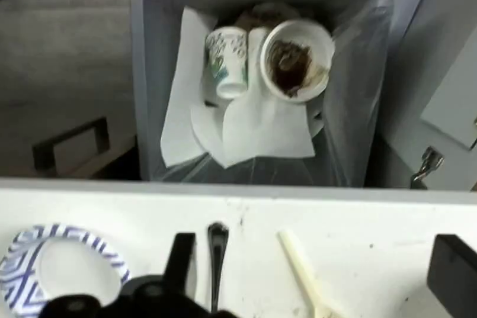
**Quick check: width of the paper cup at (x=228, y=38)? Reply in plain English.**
My estimate is 73 mm.

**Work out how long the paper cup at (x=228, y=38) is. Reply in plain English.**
Approximately 137 mm.

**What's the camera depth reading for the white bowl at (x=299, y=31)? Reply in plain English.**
It's roughly 860 mm from the lens.

